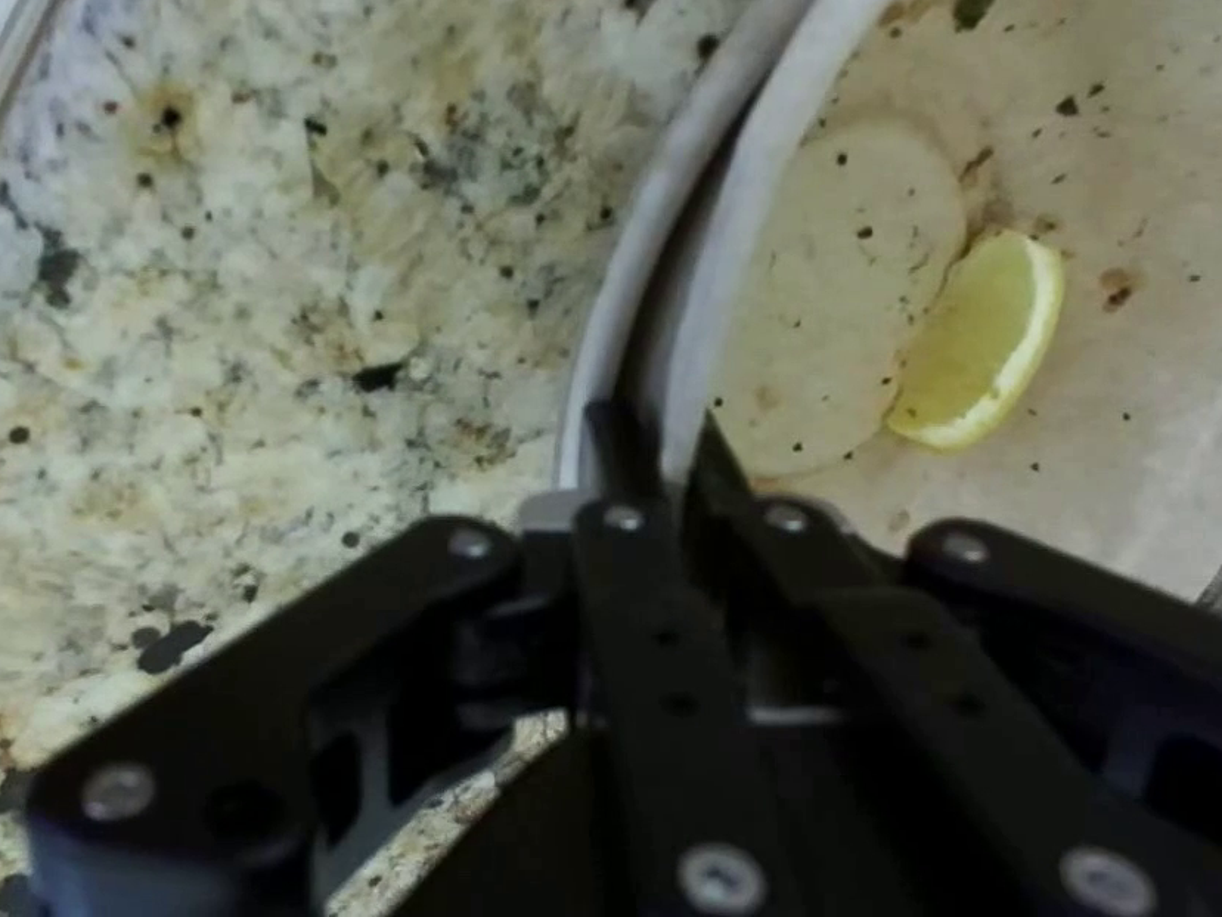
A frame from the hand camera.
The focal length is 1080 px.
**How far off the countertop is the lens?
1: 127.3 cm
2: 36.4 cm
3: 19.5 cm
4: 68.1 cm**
3

